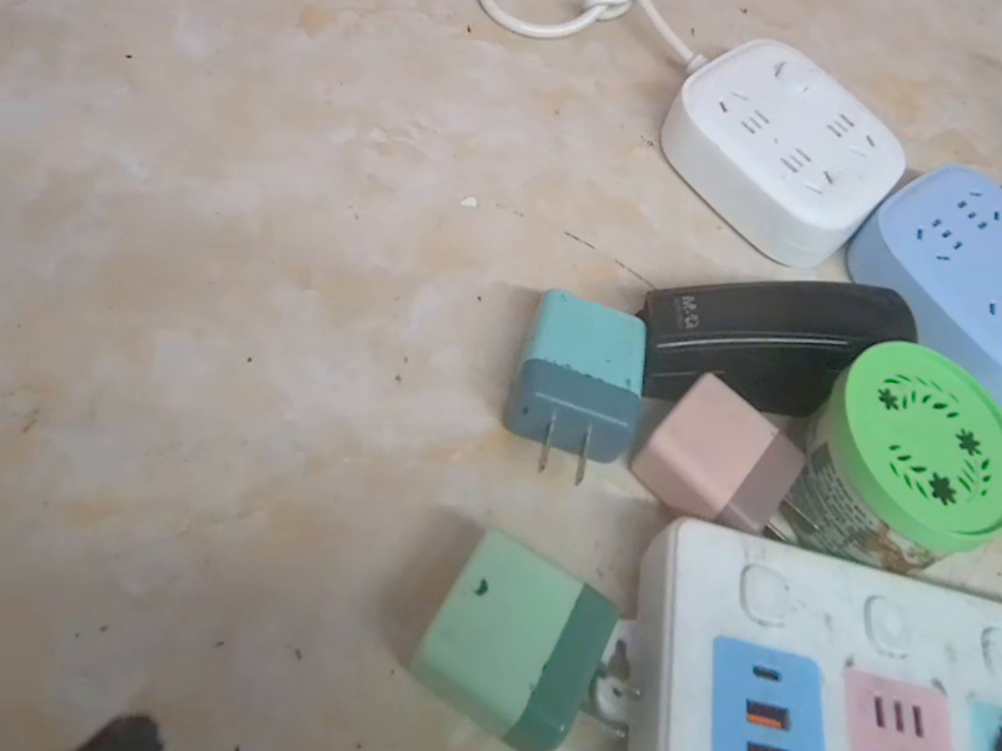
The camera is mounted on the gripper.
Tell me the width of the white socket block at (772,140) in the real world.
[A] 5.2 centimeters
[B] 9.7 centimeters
B
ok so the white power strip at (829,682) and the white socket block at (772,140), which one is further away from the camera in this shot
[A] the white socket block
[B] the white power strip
A
